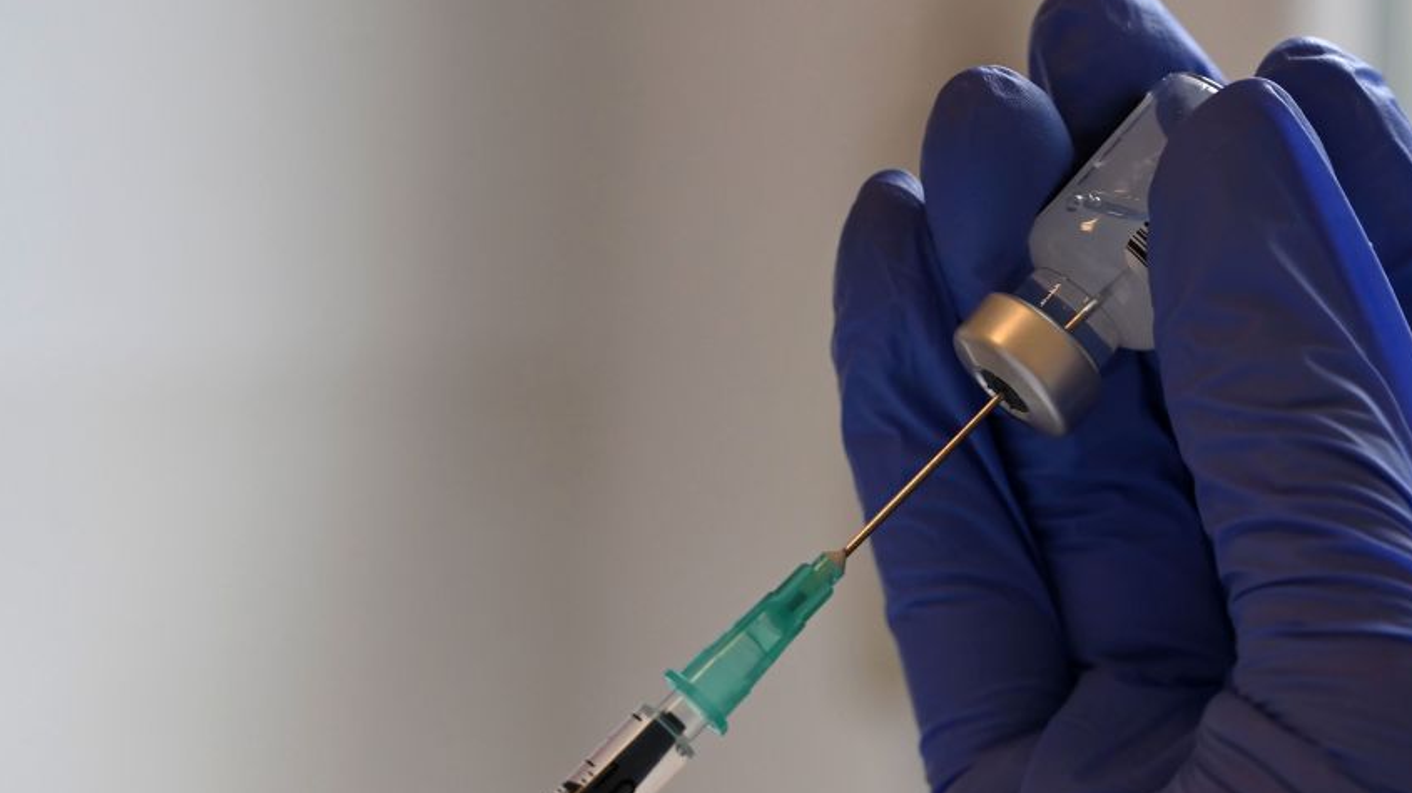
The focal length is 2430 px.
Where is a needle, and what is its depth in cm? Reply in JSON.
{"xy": [941, 453], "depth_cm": 20.9}
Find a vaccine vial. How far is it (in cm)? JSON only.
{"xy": [1081, 272], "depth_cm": 20.9}
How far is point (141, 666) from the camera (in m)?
0.215
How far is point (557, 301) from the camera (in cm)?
25.8
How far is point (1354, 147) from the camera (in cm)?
21.7
